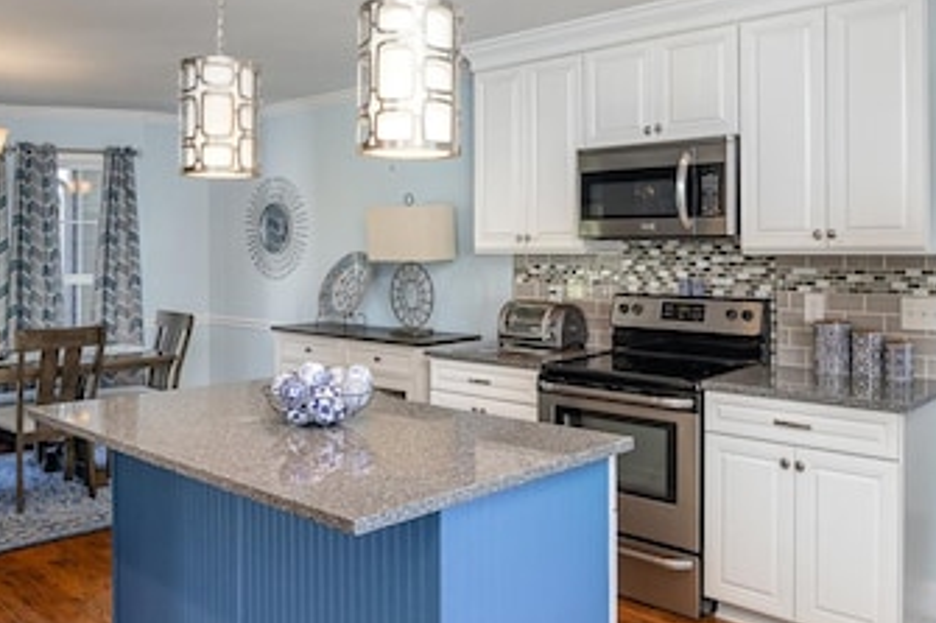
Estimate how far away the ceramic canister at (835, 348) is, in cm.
349.4
